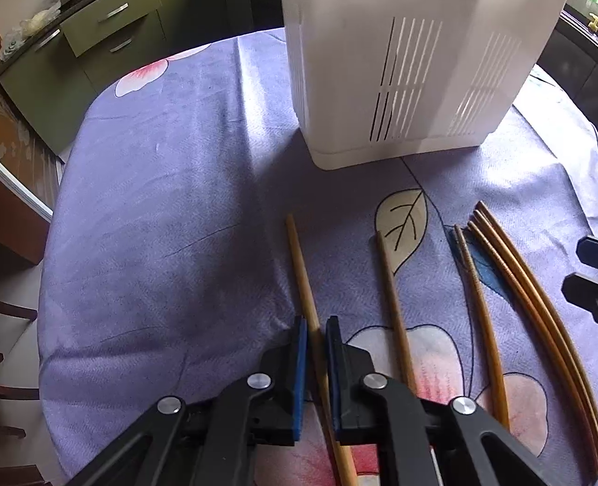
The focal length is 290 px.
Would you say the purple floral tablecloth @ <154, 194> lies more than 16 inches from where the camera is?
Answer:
no
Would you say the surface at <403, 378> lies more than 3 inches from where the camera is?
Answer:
yes
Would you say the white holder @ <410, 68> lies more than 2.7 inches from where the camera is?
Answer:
yes
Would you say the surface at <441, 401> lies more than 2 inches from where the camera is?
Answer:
yes
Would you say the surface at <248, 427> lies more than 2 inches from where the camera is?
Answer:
yes
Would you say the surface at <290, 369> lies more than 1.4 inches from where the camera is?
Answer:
yes
